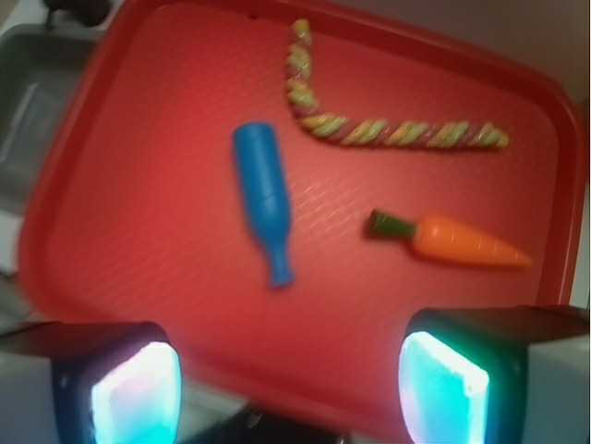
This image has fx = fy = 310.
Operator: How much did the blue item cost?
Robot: I can't tell its price from the photo.
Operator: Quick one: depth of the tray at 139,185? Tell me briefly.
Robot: 9.3 in from the camera.
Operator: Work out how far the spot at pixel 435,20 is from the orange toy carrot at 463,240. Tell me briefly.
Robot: About 7.2 in, straight-line.
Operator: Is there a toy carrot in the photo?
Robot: Yes, there is.
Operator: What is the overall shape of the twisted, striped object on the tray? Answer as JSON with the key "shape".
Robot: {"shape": "L-shaped"}
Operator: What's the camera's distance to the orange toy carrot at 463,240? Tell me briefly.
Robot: Approximately 8.2 in.
